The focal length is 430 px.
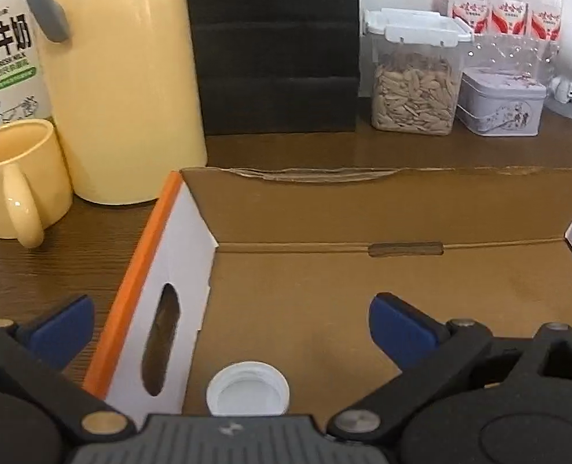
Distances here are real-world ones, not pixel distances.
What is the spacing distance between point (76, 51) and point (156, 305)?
0.211 m

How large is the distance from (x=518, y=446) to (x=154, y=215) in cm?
22.1

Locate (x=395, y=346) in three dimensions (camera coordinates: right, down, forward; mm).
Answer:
(34, 35, 125)

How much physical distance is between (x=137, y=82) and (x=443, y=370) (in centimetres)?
31.6

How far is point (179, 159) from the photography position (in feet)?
1.252

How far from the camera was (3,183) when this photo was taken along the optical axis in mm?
281

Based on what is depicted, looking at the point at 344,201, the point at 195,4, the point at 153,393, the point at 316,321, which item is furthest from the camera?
the point at 195,4

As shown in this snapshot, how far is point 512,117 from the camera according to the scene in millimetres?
463

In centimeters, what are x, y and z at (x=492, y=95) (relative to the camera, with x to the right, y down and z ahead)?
(24.7, -15.2, 44.9)

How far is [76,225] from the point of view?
1.148 feet

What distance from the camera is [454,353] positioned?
87 millimetres

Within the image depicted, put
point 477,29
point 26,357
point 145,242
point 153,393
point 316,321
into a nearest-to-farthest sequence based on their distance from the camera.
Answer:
point 26,357
point 153,393
point 145,242
point 316,321
point 477,29

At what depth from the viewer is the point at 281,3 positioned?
0.404m

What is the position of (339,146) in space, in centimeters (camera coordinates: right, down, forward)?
(5.9, -9.2, 46.1)

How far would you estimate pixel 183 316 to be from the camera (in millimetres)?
243

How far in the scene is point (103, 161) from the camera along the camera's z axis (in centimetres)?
34.4

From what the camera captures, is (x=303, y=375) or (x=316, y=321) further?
(x=316, y=321)

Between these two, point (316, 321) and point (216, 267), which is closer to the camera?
point (316, 321)

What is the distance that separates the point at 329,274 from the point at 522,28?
0.451 metres

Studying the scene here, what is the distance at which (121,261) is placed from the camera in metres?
0.317

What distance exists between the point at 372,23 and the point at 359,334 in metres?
0.324

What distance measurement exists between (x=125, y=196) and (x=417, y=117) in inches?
12.90

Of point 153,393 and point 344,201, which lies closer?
point 153,393
